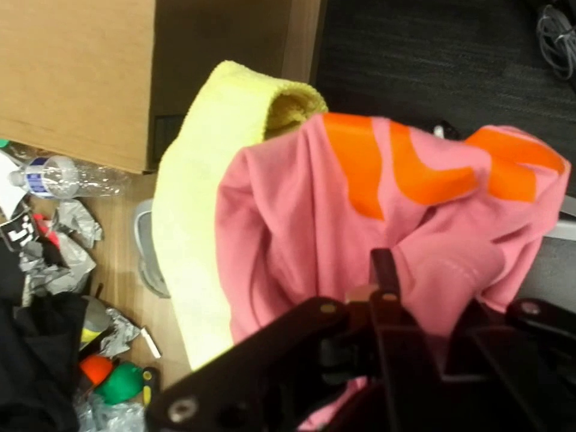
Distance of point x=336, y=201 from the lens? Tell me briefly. Seen from the camera, point x=336, y=201 lies at a depth of 16.9 cm.
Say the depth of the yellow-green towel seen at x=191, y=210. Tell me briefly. In this image, the depth of the yellow-green towel seen at x=191, y=210 is roughly 23.4 cm.
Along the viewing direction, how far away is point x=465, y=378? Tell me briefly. From the lens, point x=465, y=378 is about 9.7 cm away.
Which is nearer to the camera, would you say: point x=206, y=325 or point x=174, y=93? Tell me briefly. Of the two, point x=206, y=325 and point x=174, y=93, the one nearest the camera is point x=206, y=325.
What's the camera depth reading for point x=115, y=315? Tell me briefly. Point x=115, y=315 sits 77.4 cm from the camera.
